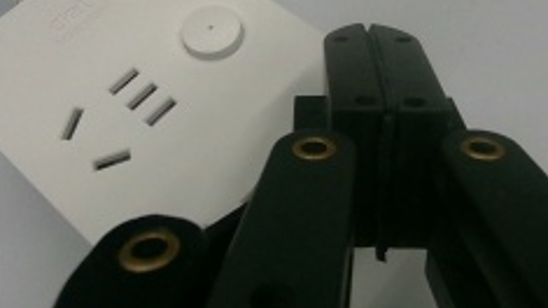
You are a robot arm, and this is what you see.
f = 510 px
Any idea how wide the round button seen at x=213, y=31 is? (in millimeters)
~14 mm
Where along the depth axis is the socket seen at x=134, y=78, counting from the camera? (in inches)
~4.6 in
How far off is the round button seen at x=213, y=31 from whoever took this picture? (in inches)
~4.7 in
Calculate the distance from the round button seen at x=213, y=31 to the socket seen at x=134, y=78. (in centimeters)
~2.1 cm
